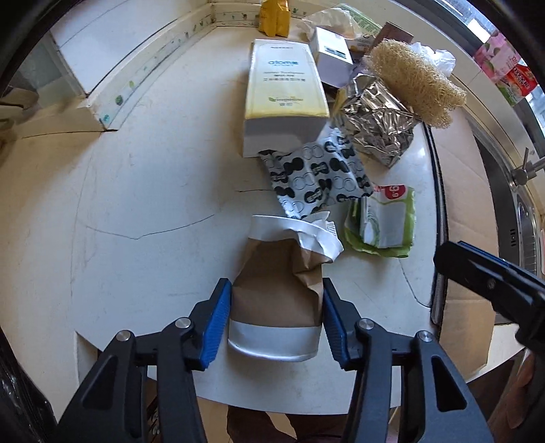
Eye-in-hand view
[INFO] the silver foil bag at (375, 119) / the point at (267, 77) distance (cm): 8.8
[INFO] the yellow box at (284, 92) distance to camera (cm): 11.4
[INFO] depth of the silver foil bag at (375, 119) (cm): 13.3
